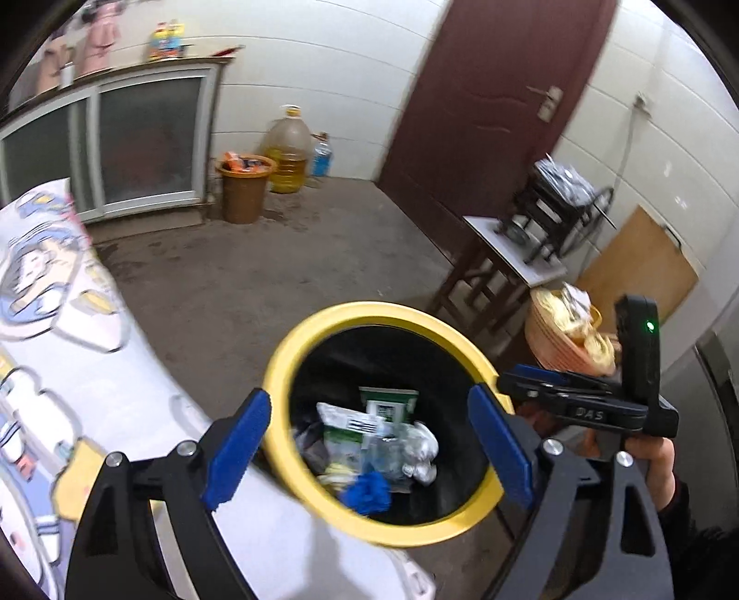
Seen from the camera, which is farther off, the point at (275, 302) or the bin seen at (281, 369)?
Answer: the point at (275, 302)
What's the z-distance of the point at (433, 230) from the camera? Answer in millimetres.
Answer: 1568 millimetres
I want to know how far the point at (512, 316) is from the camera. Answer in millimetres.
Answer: 1118 millimetres
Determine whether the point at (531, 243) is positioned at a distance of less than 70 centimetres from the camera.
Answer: no
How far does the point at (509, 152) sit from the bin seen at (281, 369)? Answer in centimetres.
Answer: 133.6 centimetres
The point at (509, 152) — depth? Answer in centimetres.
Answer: 103.6 centimetres
